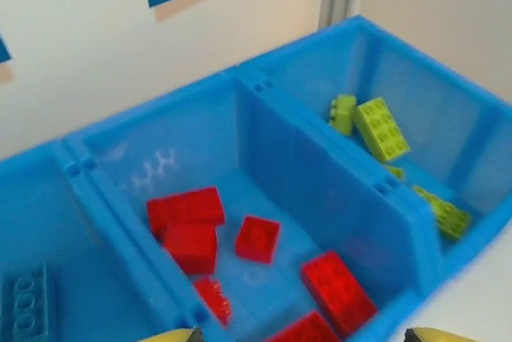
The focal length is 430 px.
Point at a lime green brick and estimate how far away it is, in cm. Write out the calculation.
Pixel: (383, 137)
Edges: (364, 103), (394, 158)
Span in pixels = sqrt((394 - 364)^2 + (158 - 103)^2) = 63 px
Actual span ≈ 6.5 cm
Distance = focal length * actual span / span in pixels = 430 * 6.5 / 63 = 44.4 cm
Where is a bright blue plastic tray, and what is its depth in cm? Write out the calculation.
Pixel: (472, 156)
Edges: (322, 31), (509, 219)
Span in pixels = sqrt((509 - 322)^2 + (219 - 31)^2) = 265 px
Actual span ≈ 23.8 cm
Distance = focal length * actual span / span in pixels = 430 * 23.8 / 265 = 38.6 cm
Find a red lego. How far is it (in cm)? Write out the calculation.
Pixel: (342, 298)
Edges: (320, 304), (355, 279)
Span in pixels = sqrt((355 - 320)^2 + (304 - 279)^2) = 43 px
Actual span ≈ 3.5 cm
Distance = focal length * actual span / span in pixels = 430 * 3.5 / 43 = 35.0 cm
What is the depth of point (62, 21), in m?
0.34
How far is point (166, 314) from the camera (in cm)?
22.0
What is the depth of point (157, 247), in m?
0.24
